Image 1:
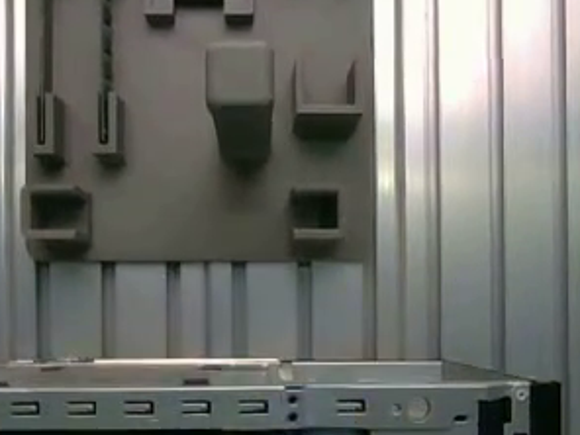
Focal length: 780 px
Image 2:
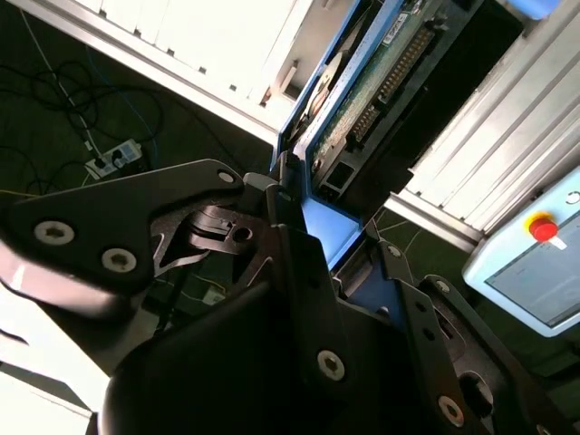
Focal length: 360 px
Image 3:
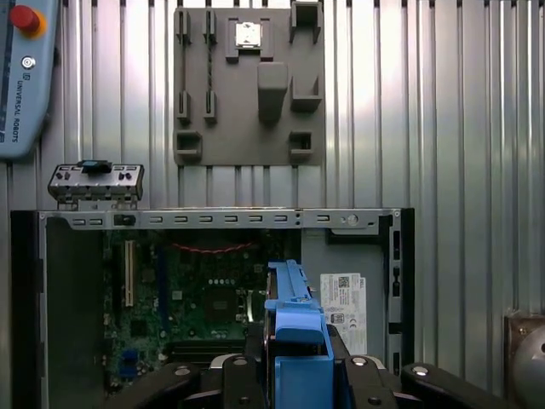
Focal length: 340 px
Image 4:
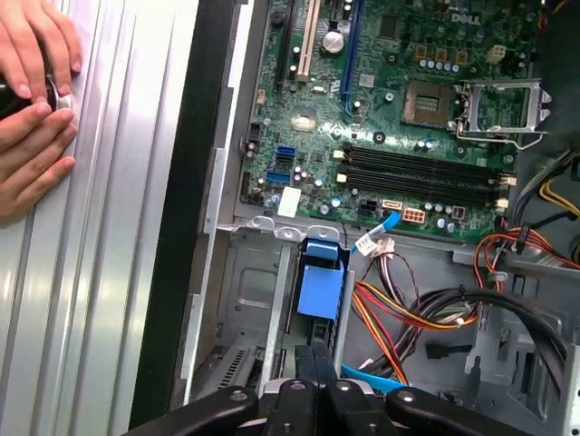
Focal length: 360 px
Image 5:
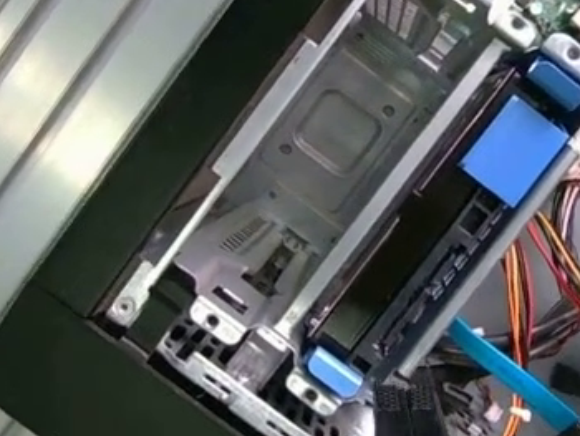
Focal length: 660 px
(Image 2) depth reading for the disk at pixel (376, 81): 12cm
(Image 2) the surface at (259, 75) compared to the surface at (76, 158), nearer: the surface at (259, 75)
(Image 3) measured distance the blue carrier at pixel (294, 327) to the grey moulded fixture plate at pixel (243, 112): 38cm
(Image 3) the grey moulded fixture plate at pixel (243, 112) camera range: 46cm
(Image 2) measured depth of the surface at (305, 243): 9cm
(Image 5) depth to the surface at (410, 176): 19cm
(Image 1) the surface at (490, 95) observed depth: 49cm
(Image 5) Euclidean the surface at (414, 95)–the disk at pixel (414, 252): 16cm
